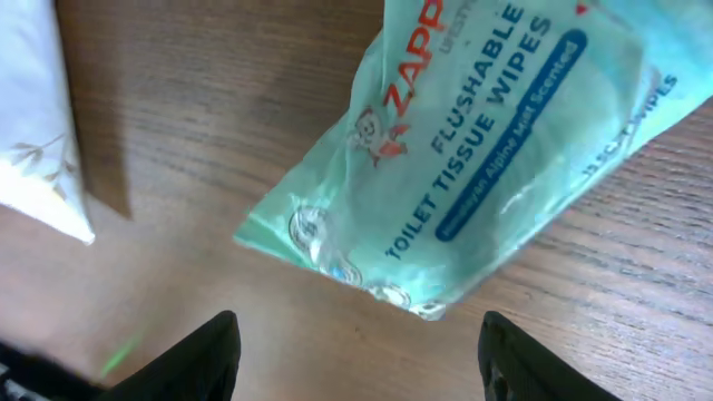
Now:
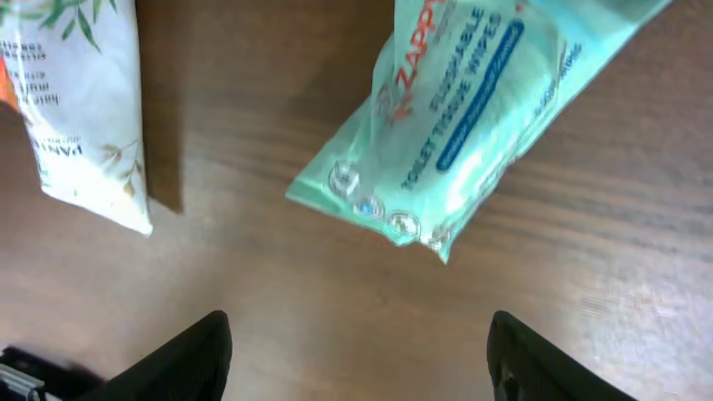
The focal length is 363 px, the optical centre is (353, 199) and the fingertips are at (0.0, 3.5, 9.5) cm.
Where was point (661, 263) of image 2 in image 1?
[707, 341]
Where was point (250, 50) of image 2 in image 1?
[196, 31]
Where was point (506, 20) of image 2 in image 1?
[558, 27]
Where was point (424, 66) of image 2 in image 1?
[426, 85]
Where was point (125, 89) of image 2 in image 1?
[41, 75]
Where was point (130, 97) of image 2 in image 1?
[50, 85]
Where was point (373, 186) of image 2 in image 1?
[347, 250]
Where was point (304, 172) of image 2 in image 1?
[258, 209]
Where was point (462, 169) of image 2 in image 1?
[473, 241]
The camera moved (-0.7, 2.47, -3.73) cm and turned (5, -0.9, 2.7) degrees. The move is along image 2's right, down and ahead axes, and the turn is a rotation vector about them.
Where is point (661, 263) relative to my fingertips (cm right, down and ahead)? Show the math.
Match in image 1: (707, 341)
Lens distortion: small
With the camera's turn undone = (707, 341) rotated by (-5, 0.9, -2.7) degrees = (739, 363)
Disparity in y = 363 - 263 = 100 px
Pixels from centre = 363 - 199 = 164 px
Depth = (focal length · move down - pixels from centre · move ahead) / disparity = (363 · 2.47 - 164 · (-3.73)) / 100 = (896.61 - (-611.72)) / 100 = 1508.33 / 100 = 15.1 cm
Right of the camera ≈ 13.0 cm
Down from the camera ≈ 2.7 cm
From the fingertips = (right, down, depth) - fingertips = (13.0, 2.7, 15.1) - (0.0, 3.5, 9.5) = (13.0, -0.8, 5.6) cm
Between the fingers? no
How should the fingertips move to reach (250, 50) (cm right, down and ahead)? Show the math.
Match in image 1: (196, 31)
Lens distortion: small
With the camera's turn undone = (196, 31) rotated by (-5, 0.9, -2.7) degrees = (201, 76)
Disparity in x = 201 - 250 = -49 px
Pixels from centre = 201 - 353 = -152 px
Depth = (focal length · move right - pixels from centre · move ahead) / disparity = (363 · (-0.7) - (-152) · (-3.73)) / (-49) = (-254.1 - 566.96) / (-49) = -821.06 / (-49) = 16.8 cm
Right of the camera = (x - centre x) · depth / focal length = (250 - 353) · 16.8 / 363 = -4.8 cm
Down from the camera = (y - centre y) · depth / focal length = (50 - 199) · 16.8 / 363 = -6.9 cm
From the fingertips = (right, down, depth) - fingertips = (-4.8, -6.9, 16.8) - (0.0, 3.5, 9.5) = (-4.8, -10.4, 7.3) cm
Between the fingers? no
